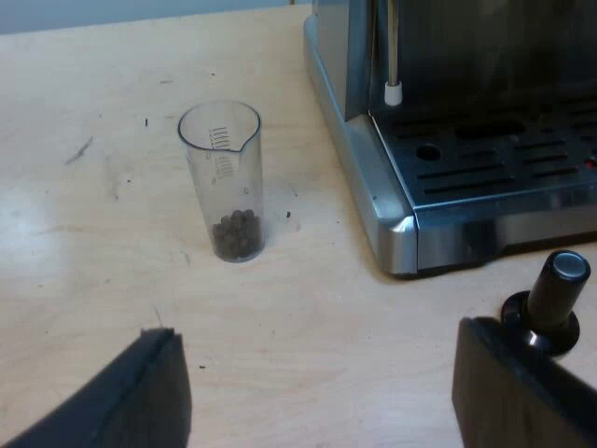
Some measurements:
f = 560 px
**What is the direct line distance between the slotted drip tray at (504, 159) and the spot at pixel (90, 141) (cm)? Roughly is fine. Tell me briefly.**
Roughly 36 cm in a straight line.

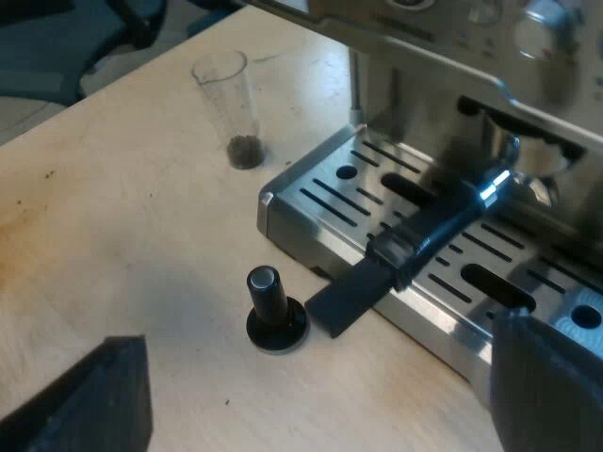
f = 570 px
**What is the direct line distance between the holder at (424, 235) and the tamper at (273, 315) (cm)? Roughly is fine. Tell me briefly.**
Roughly 17 cm in a straight line.

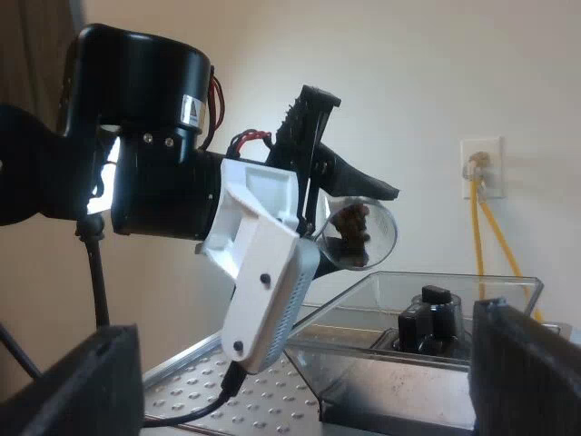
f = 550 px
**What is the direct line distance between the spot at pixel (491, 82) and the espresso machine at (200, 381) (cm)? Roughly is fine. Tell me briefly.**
Roughly 91 cm in a straight line.

